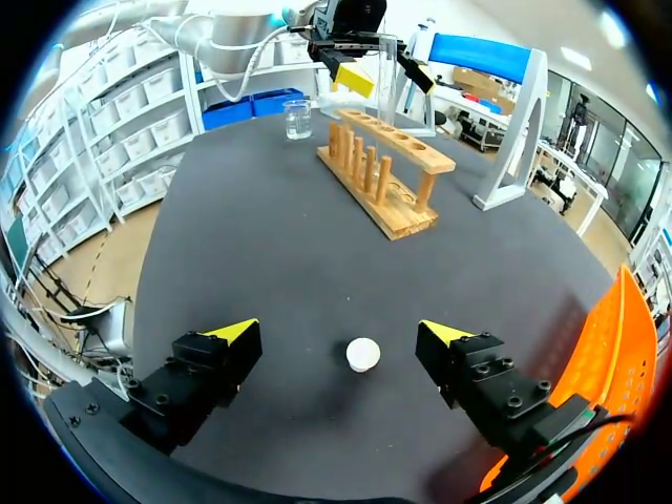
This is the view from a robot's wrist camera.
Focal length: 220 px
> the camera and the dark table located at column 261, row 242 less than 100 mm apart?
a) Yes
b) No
b
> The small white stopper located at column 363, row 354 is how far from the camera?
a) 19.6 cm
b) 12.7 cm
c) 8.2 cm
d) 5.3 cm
b
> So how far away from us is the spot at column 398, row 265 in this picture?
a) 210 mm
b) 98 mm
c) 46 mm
a
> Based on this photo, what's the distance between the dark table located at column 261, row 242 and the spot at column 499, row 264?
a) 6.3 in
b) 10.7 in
b
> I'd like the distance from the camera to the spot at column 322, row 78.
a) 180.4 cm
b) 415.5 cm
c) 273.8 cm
a
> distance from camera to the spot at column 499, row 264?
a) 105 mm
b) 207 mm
b
